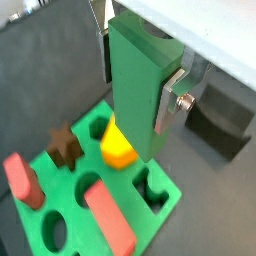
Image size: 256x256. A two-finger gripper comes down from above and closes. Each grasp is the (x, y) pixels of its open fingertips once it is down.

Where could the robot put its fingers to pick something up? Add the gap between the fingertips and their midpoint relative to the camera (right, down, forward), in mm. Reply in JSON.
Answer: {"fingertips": [[47, 166], [81, 137]], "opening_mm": 72, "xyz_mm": [-113, 32, 296]}

